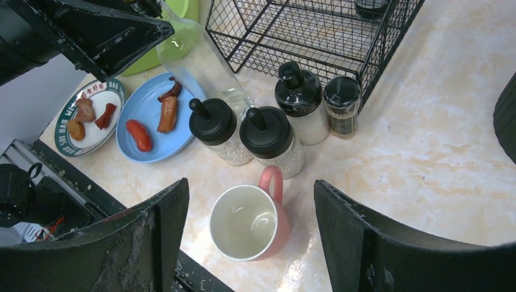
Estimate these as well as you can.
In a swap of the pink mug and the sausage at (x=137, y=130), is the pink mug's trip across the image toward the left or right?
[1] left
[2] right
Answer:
[1] left
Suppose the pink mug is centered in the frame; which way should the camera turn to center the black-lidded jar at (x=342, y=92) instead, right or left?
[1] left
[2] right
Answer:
[2] right
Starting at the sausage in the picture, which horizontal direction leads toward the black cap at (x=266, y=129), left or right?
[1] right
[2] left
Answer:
[1] right
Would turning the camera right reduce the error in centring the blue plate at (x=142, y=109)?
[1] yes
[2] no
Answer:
[2] no
